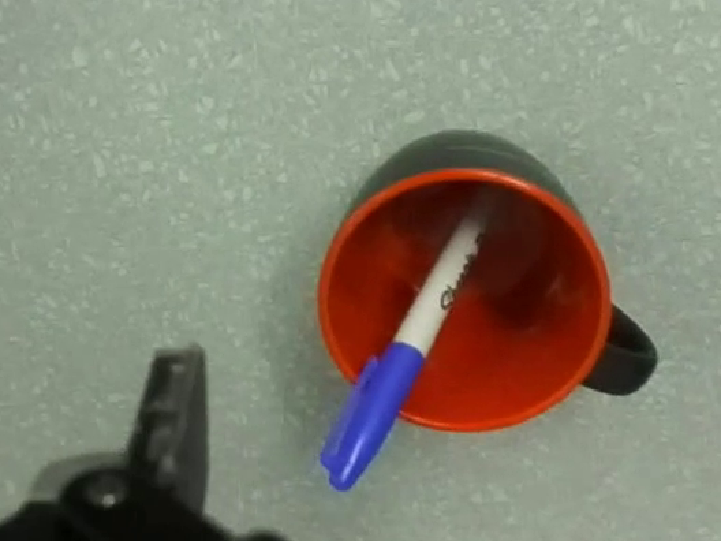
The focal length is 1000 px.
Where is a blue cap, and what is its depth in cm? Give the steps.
Location: (385, 380)
Opposite edges: (333, 485), (405, 344)
Size in pixels = √((405 - 333)² + (485 - 344)²) = 158 px
Real size ≈ 5.0 cm
Distance from the camera = focal length × real size / size in pixels = 1000 × 5.0 / 158 = 31.6 cm
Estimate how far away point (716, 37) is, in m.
0.349
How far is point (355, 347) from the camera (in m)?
0.337
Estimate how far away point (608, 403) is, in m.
0.409
